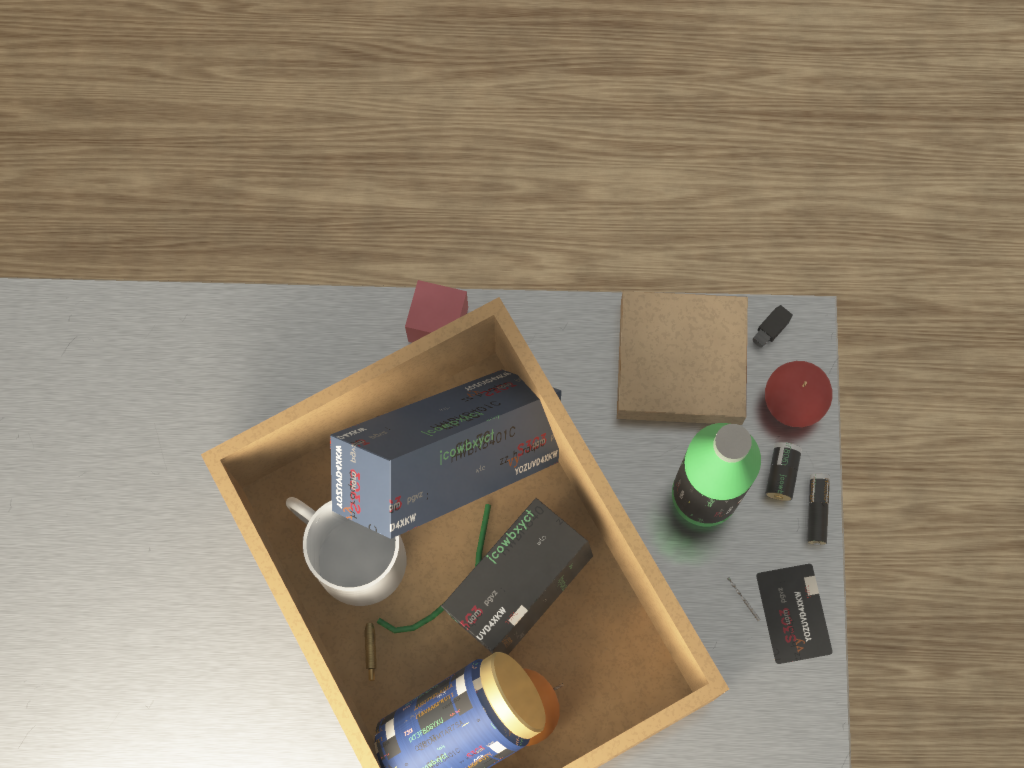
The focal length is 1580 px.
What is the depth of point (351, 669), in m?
1.455
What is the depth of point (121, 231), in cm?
241.9
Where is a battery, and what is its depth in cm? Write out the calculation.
Location: (818, 508)
Opposite edges: (816, 544), (820, 473)
Size in pixels = √((820 − 816)² + (544 − 473)²) = 71 px
True size ≈ 6.7 cm
Depth = focal length × true size / size in pixels = 1580 × 6.7 / 71 = 149.1 cm
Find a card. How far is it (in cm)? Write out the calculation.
Location: (794, 613)
Opposite edges: (784, 568), (804, 659)
Size in pixels = √((804 − 784)² + (659 − 568)²) = 93 px
True size ≈ 8.5 cm
Depth = focal length × true size / size in pixels = 1580 × 8.5 / 93 = 144.4 cm
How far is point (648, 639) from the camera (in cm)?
146.1
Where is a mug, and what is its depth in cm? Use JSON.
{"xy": [349, 555], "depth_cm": 148.0}
